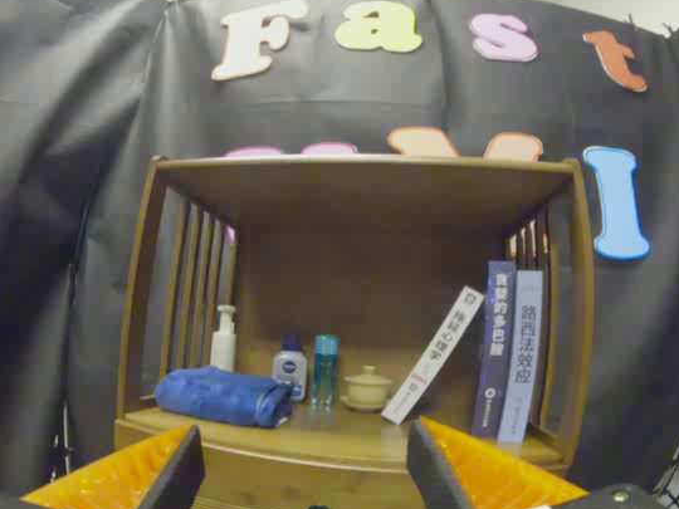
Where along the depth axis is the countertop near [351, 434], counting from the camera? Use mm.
Close to 484 mm.
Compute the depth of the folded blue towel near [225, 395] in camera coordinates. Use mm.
Somewhere near 474 mm.
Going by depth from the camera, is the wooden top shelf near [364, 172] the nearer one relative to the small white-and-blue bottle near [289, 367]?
Yes.
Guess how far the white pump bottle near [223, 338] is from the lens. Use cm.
Depth: 67.5 cm.
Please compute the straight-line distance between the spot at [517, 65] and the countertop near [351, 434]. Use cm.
103.1 cm
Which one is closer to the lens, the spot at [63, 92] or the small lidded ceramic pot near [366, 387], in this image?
The small lidded ceramic pot near [366, 387] is nearer the lens.
